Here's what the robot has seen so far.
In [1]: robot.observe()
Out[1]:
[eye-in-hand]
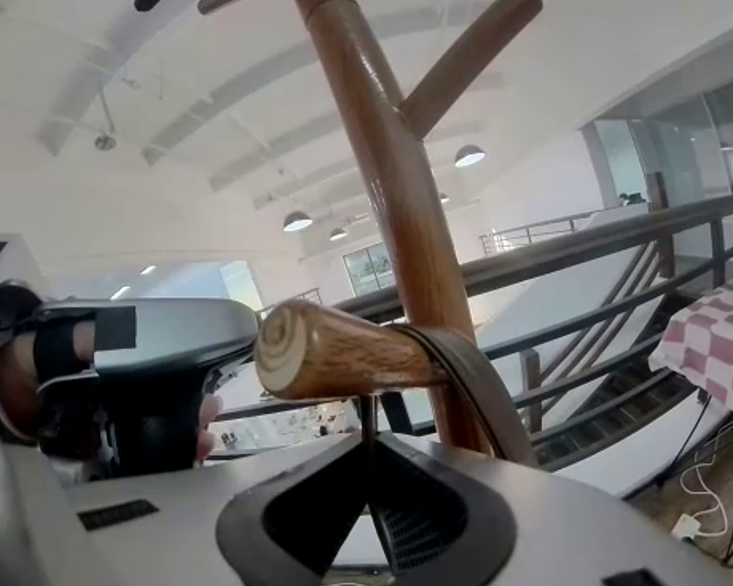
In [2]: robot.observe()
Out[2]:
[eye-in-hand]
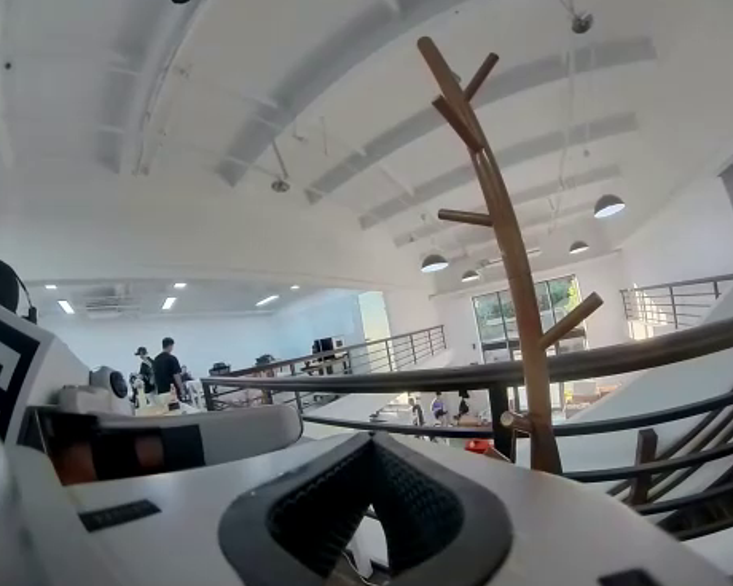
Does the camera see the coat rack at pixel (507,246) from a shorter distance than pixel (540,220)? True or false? True
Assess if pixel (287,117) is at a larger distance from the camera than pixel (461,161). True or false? False
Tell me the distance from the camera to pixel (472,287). 6.35 metres
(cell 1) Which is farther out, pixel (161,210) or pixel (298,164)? Pixel (298,164)
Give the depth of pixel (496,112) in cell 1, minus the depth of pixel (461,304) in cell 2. -2.78 metres
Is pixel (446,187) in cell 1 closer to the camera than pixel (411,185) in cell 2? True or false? False
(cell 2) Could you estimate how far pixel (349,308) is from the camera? 5.81 metres
